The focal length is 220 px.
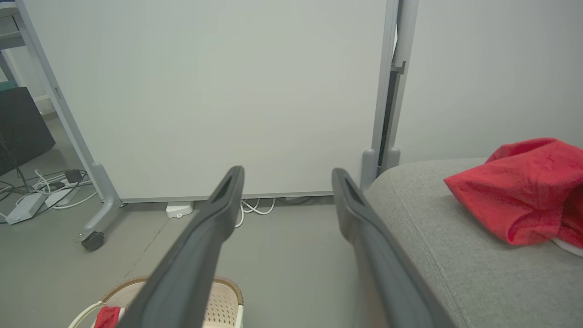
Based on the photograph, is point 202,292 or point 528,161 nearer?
point 202,292

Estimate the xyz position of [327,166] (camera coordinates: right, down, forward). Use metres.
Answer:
(0.127, 0.012, 0.745)

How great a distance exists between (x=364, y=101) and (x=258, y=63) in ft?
1.043

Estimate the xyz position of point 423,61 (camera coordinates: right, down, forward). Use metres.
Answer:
(0.360, -0.270, 0.584)

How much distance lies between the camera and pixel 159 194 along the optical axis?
83.0cm

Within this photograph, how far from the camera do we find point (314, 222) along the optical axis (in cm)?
77.7

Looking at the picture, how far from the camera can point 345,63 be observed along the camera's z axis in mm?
594

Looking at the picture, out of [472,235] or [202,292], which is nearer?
[202,292]

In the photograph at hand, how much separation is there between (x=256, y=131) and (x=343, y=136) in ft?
0.888

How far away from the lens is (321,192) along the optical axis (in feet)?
2.620

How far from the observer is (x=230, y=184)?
93 millimetres

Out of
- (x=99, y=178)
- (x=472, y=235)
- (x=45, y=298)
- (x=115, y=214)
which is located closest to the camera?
(x=472, y=235)

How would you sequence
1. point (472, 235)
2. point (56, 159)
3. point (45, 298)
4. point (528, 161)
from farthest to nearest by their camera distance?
point (56, 159), point (45, 298), point (472, 235), point (528, 161)

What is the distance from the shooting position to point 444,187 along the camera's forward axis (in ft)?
1.098

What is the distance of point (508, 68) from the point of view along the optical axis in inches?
22.61

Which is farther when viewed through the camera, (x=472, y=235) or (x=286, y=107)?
(x=286, y=107)

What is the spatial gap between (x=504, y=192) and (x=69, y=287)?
101.1cm

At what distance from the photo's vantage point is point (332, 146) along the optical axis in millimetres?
713

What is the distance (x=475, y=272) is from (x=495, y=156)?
0.590ft

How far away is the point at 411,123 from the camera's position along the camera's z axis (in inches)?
26.29

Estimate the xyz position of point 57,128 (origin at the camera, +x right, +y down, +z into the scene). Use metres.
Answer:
(-2.100, -0.312, 1.930)

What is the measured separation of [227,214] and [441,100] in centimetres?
74.4

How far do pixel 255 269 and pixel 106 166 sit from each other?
64.3 cm
